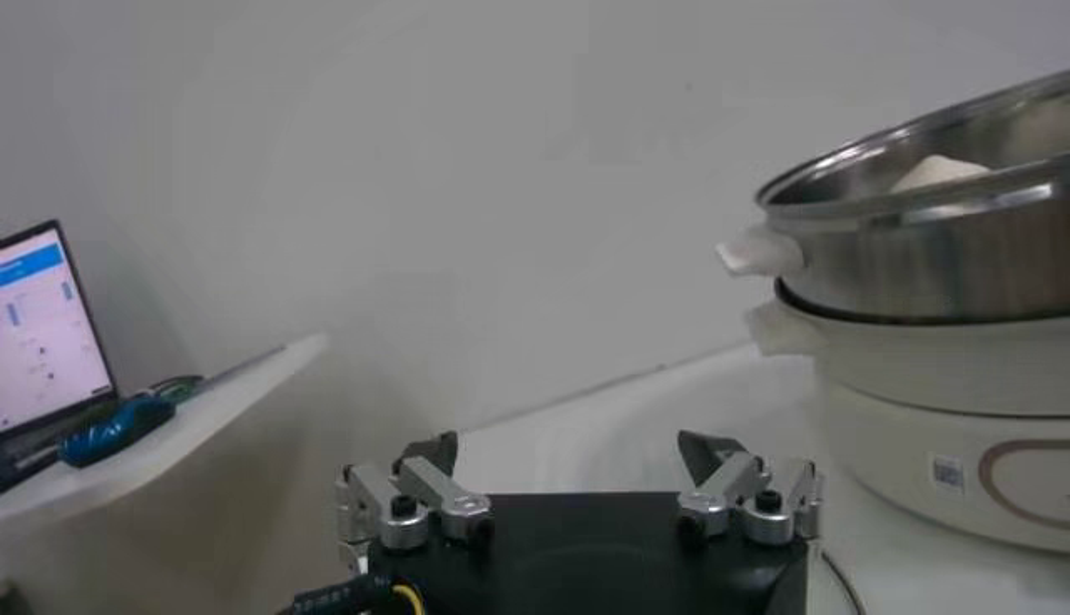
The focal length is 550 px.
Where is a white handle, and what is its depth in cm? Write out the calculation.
Location: (763, 253)
Opposite edges: (722, 262), (795, 243)
Apparent size = √((795 − 722)² + (262 − 243)²) = 75 px
Actual size ≈ 4.6 cm
Depth = focal length × actual size ÷ apparent size = 550 × 4.6 ÷ 75 = 33.7 cm
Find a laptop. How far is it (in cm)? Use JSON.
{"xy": [57, 378], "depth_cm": 68.0}
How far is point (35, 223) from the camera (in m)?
0.73
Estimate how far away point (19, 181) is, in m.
0.72
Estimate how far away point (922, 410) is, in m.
0.31
